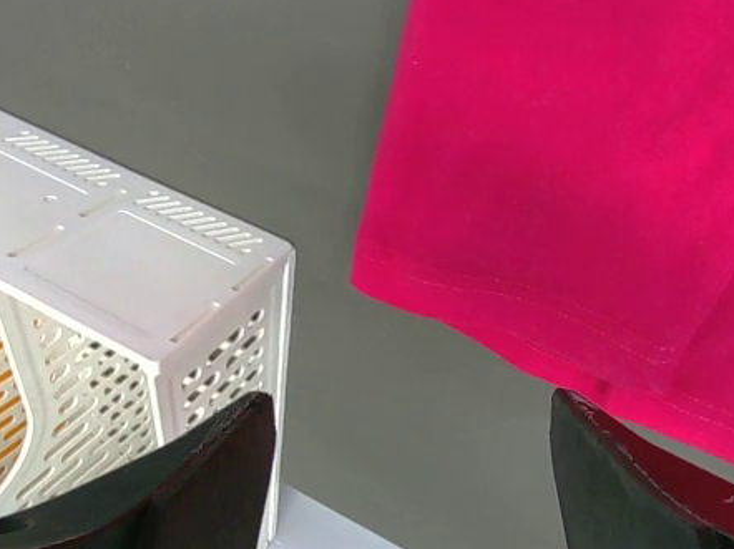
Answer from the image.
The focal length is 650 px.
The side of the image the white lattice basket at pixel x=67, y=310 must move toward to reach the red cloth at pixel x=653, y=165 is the right.
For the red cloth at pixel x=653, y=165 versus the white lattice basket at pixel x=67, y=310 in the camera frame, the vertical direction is up.
